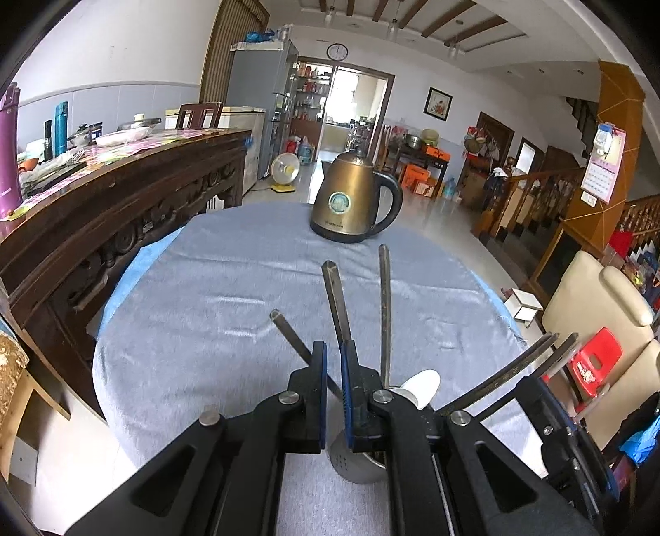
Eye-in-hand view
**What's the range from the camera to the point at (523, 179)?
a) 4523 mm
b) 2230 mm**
b

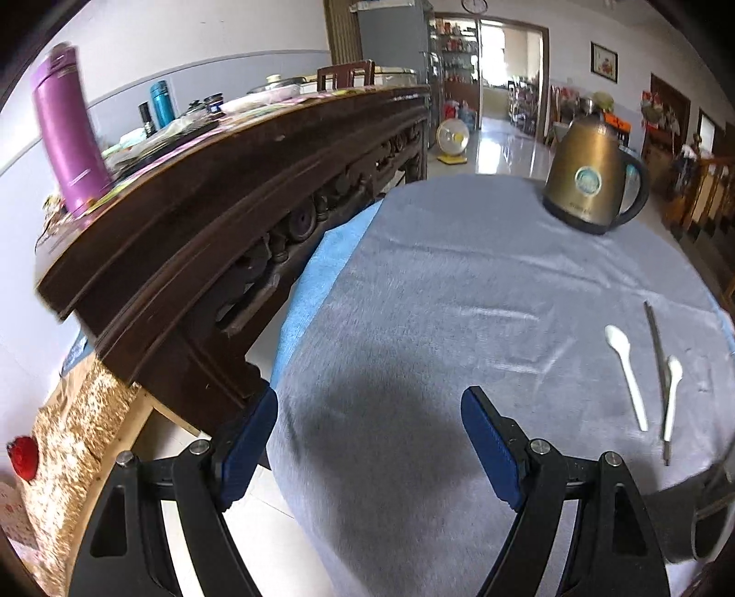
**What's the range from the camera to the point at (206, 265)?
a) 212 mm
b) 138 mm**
a

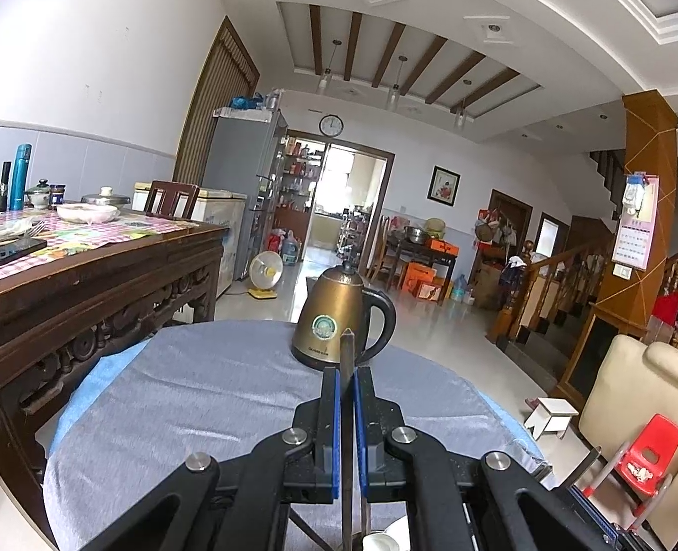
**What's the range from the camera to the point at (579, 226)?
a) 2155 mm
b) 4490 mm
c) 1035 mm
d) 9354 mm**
b

